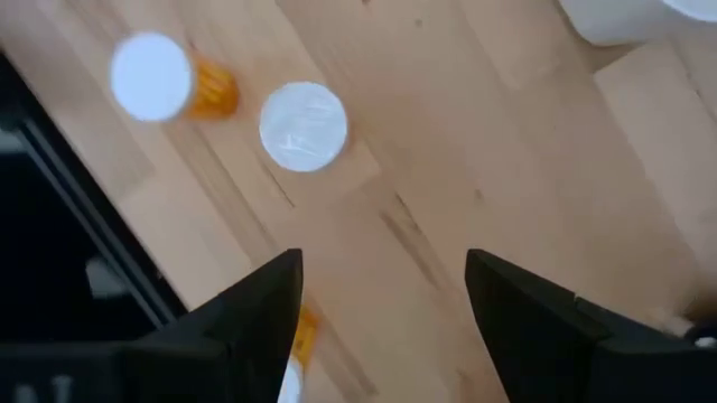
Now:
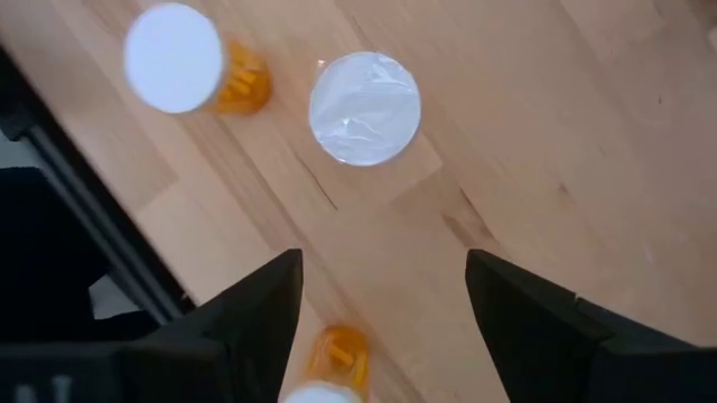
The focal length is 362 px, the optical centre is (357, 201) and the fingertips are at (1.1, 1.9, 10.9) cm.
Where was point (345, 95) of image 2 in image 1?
[286, 117]
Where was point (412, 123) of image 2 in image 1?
[339, 140]
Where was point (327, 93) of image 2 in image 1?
[272, 114]
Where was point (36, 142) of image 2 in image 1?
[27, 132]
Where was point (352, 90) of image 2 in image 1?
[290, 113]
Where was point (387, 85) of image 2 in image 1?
[318, 110]
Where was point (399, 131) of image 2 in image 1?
[328, 146]
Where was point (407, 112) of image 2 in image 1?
[333, 131]
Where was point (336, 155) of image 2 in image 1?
[280, 162]
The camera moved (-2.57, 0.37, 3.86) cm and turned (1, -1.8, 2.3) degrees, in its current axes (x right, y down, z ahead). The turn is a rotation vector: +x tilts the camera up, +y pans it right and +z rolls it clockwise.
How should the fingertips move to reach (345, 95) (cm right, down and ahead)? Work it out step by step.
In image 1: (286, 117)
Lens distortion: small
With the camera's turn undone = (286, 117) rotated by (-1, 1.8, -2.3) degrees = (295, 127)
Shift in x = 295 − 345 = -50 px
Pixels from centre = 295 − 357 = -62 px
Depth = (focal length × move right − pixels from centre × move ahead) / shift = (362 × (-2.57) − (-62) × 3.86) / (-50) = (-930.34 − (-239.32)) / (-50) = -691.02 / (-50) = 13.8 cm
Right of the camera = (x − centre x) × depth / focal length = (345 − 357) × 13.8 / 362 = -0.5 cm
Down from the camera = (y − centre y) × depth / focal length = (95 − 201) × 13.8 / 362 = -4.0 cm
From the fingertips = (right, down, depth) − fingertips = (-0.5, -4.0, 13.8) − (1.1, 1.9, 10.9) = (-1.6, -5.9, 2.9) cm
Between the fingers? no
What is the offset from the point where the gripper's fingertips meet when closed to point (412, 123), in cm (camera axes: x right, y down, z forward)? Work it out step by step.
In image 1: (339, 140)
Lens distortion: small
With the camera's turn undone = (339, 140) rotated by (-1, 1.8, -2.3) degrees = (348, 147)
Shift in x = 348 − 412 = -64 px
Pixels from centre = 348 − 357 = -9 px
Depth = (focal length × move right − pixels from centre × move ahead) / shift = (362 × (-2.57) − (-9) × 3.86) / (-64) = (-930.34 − (-34.74)) / (-64) = -895.6 / (-64) = 14.0 cm
Right of the camera = (x − centre x) × depth / focal length = (412 − 357) × 14.0 / 362 = 2.1 cm
Down from the camera = (y − centre y) × depth / focal length = (123 − 201) × 14.0 / 362 = -3.0 cm
From the fingertips = (right, down, depth) − fingertips = (2.1, -3.0, 14.0) − (1.1, 1.9, 10.9) = (1.0, -4.9, 3.1) cm
Between the fingers? no
